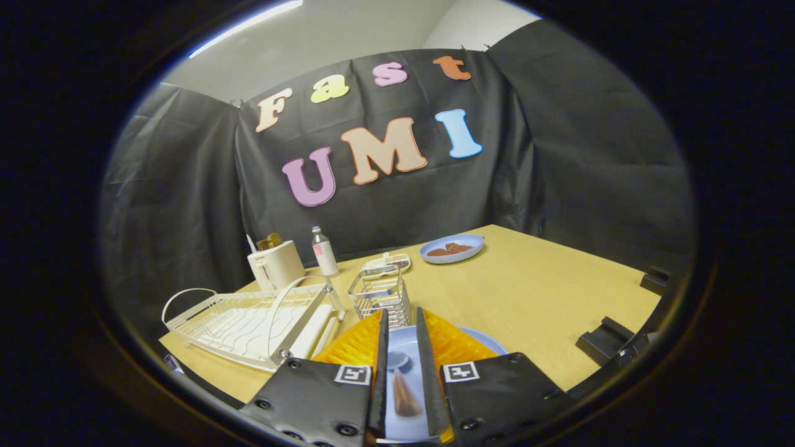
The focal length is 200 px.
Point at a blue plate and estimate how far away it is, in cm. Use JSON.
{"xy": [464, 239], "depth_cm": 62.9}
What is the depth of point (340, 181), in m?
0.941
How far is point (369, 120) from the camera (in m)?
0.883
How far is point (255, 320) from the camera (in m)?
0.338
